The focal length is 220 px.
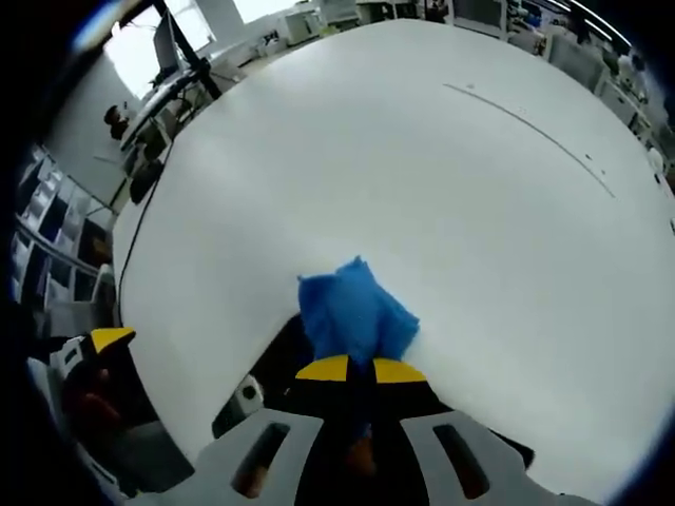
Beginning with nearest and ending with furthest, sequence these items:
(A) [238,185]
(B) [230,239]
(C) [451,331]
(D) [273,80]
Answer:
1. (C) [451,331]
2. (B) [230,239]
3. (A) [238,185]
4. (D) [273,80]

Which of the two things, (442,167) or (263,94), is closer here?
(442,167)

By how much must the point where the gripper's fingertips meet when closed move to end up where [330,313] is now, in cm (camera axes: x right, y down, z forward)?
(-2.3, -2.3, 0.0)

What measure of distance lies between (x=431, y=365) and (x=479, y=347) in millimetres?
36

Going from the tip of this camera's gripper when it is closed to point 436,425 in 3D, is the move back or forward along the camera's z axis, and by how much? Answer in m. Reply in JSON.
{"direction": "back", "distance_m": 0.077}

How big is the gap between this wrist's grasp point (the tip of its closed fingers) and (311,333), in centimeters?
3.8

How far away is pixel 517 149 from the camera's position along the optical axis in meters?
0.17

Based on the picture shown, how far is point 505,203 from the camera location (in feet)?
0.51

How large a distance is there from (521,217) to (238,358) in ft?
0.87

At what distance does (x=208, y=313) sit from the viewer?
0.557ft

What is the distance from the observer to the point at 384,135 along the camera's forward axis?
0.669 feet

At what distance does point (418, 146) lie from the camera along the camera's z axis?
0.19 metres

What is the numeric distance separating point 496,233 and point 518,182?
0.231 feet

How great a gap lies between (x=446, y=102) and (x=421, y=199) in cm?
16.9

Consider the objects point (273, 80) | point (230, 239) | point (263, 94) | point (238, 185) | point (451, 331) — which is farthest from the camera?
point (273, 80)

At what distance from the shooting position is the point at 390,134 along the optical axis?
0.20 metres

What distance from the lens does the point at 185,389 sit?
0.15 m

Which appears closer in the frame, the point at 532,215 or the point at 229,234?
the point at 532,215

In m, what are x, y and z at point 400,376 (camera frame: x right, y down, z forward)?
(0.021, 0.051, 0.085)

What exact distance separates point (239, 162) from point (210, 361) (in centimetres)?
22.3

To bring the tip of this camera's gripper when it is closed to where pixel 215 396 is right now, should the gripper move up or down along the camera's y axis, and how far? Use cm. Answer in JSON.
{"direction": "down", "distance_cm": 6.7}

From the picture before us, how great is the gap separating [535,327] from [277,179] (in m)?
0.27

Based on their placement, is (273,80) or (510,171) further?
(273,80)

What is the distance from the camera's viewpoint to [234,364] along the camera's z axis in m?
0.15

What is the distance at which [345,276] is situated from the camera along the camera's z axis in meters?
0.13

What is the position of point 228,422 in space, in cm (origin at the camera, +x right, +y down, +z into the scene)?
(-10.3, 13.8, 12.8)

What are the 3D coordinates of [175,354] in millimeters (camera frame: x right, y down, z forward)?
(-182, 100, 162)
